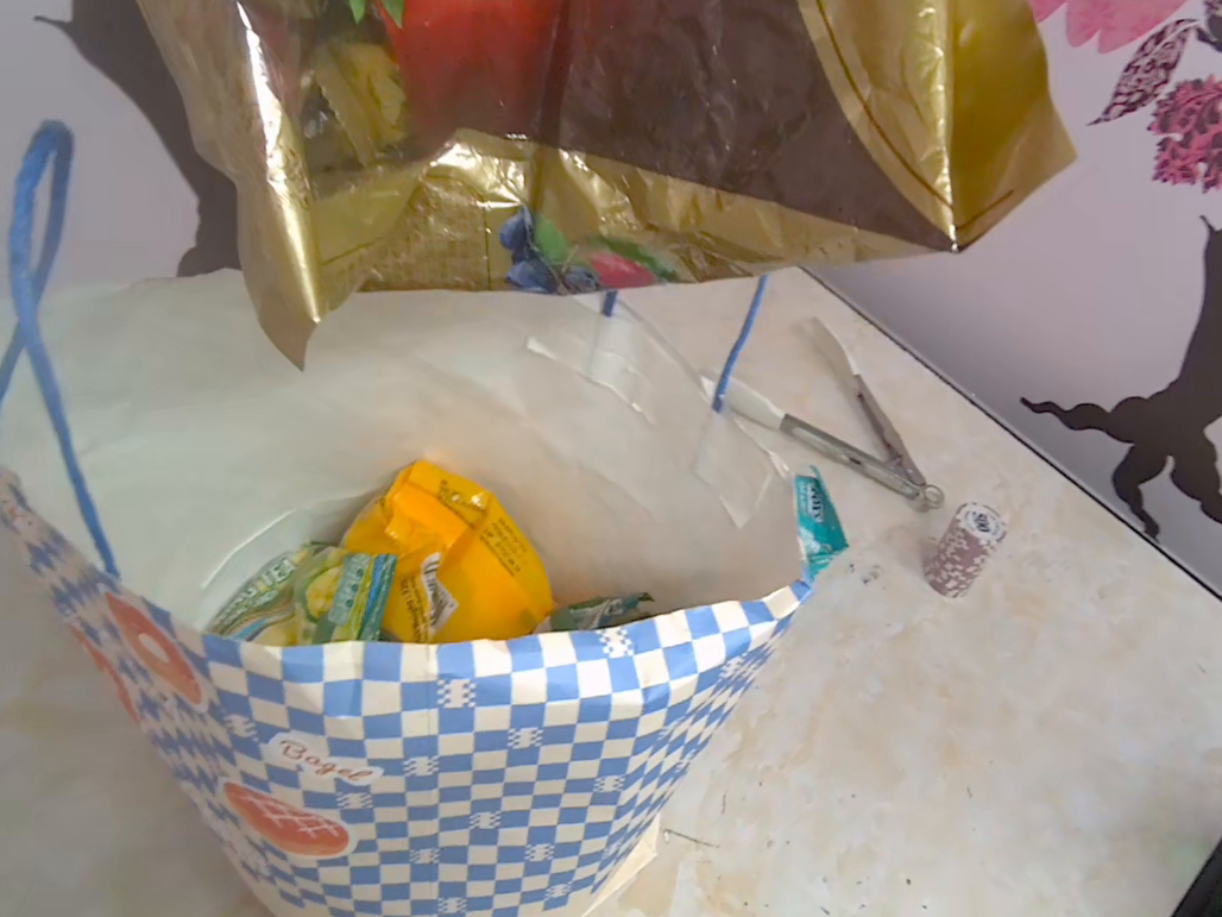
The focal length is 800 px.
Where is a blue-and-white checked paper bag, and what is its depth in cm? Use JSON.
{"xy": [480, 773], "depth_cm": 26.9}
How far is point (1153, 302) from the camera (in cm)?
74.5
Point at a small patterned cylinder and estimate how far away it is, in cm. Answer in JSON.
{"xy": [961, 546], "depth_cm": 63.2}
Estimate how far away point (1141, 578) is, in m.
0.719
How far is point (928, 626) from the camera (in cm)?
64.0
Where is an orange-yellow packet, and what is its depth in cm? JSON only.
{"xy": [453, 569], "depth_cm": 46.5}
